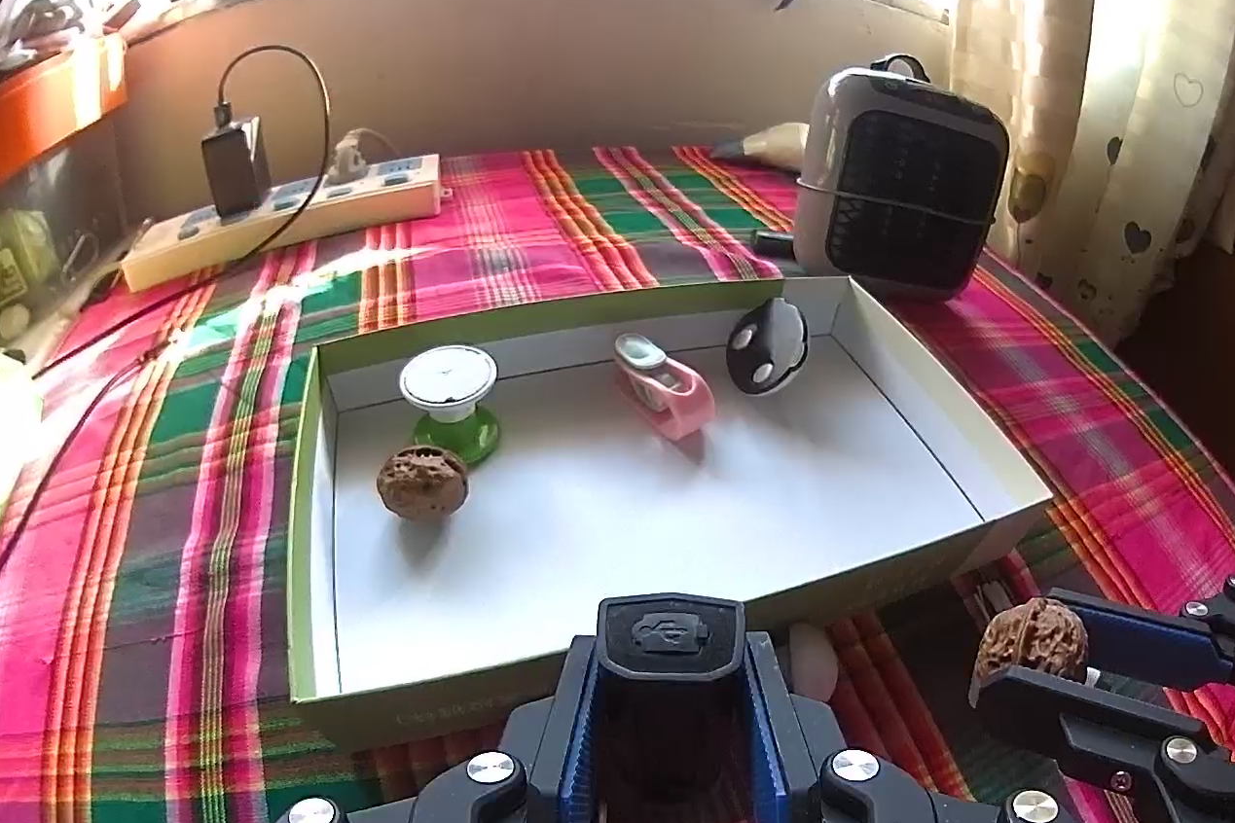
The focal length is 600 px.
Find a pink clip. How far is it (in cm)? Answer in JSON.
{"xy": [665, 388], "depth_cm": 21.6}
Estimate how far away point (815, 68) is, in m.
0.516
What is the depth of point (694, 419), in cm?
22.2
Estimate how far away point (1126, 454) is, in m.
0.271
